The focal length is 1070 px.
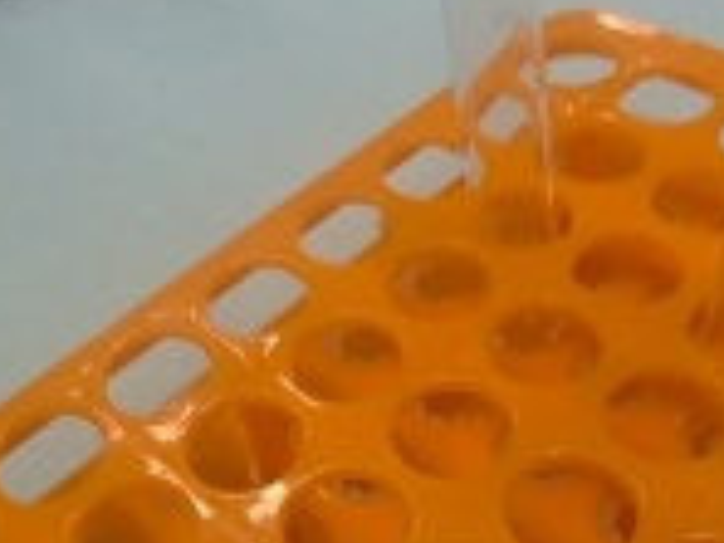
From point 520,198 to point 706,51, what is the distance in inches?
2.42

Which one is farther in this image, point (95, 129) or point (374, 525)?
point (95, 129)

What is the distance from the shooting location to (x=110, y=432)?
0.167 metres

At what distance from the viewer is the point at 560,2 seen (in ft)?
1.109

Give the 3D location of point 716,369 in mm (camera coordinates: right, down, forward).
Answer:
(54, 15, 165)

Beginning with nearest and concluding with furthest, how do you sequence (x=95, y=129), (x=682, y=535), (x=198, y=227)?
(x=682, y=535) < (x=198, y=227) < (x=95, y=129)

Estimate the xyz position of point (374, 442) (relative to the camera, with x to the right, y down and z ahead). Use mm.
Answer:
(2, 26, 160)

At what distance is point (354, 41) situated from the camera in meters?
0.336

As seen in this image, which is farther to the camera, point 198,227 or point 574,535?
point 198,227

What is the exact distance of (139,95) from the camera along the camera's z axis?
326 mm

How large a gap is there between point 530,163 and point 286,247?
46mm

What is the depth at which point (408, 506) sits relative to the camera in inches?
6.00

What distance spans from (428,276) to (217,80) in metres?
0.160

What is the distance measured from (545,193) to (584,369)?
3.6 centimetres

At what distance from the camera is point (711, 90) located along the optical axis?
21.6 cm

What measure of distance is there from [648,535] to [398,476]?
0.035 meters

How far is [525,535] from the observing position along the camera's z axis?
149mm

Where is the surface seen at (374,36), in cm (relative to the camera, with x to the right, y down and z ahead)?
(0.3, -7.3, 33.6)

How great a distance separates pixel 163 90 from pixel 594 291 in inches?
7.15

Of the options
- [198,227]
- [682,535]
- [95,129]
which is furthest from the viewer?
[95,129]

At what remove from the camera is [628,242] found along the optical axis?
18.8cm

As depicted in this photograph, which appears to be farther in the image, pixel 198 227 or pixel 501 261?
pixel 198 227

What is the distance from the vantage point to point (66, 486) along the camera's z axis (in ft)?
0.541
